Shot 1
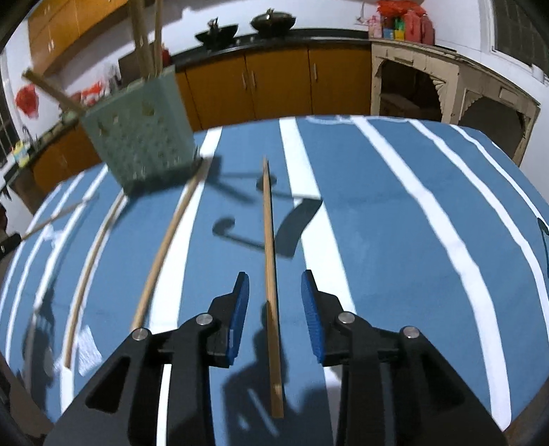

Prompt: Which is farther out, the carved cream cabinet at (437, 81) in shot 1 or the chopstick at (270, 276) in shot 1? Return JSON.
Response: {"answer": "carved cream cabinet"}

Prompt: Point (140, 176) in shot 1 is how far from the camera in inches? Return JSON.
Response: {"answer_in": 10}

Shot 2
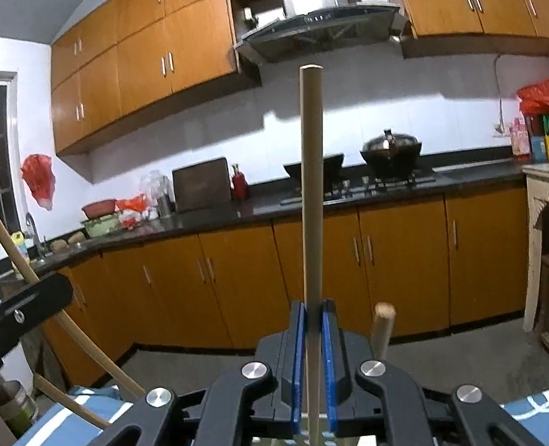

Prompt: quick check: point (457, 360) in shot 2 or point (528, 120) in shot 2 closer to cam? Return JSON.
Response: {"answer": "point (457, 360) in shot 2"}

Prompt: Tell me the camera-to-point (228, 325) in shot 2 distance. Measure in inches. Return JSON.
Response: {"answer_in": 61}

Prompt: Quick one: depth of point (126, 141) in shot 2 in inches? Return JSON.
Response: {"answer_in": 84}

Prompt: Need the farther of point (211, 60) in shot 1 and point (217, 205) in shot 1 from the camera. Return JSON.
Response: {"answer": "point (211, 60) in shot 1"}

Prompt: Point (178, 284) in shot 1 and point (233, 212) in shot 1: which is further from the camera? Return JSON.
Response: {"answer": "point (233, 212) in shot 1"}

